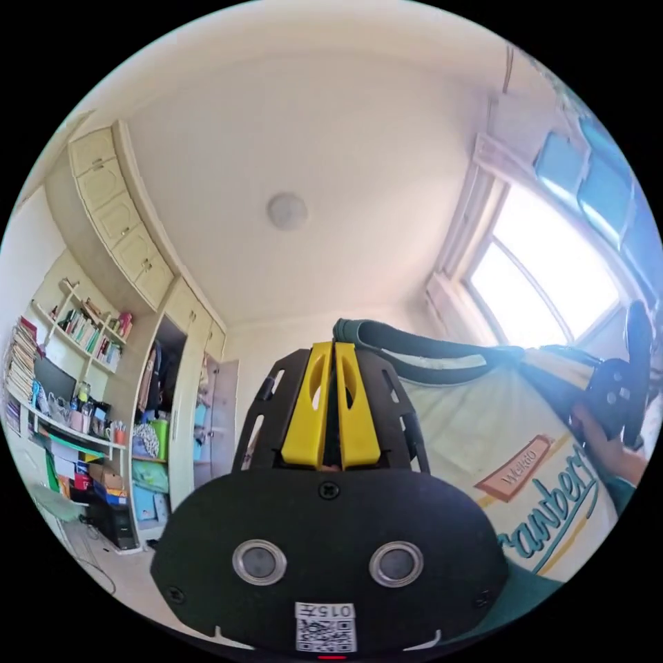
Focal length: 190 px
<question>Estimate how far the spot at (207, 204) lies from the spot at (400, 219) in the physical scene. Measure in meters.</question>
<answer>2.25 metres</answer>
<question>Estimate how far the spot at (250, 248) lies from the spot at (296, 193) in the physical scene. Measure in meters.</question>
<answer>0.89 metres</answer>
<question>Does the camera see the spot at (296, 193) from a shorter distance than the spot at (306, 222)? (yes/no)</question>
<answer>yes</answer>
<question>How far is the spot at (195, 197) from where the picture was taken in meters?</question>
<answer>1.36 metres</answer>
<question>which one closer to camera, the spot at (250, 248) or the spot at (387, 169)?</question>
<answer>the spot at (387, 169)</answer>
<question>dist the spot at (387, 169) to the spot at (195, 197) in meters?</question>
<answer>2.03 metres</answer>
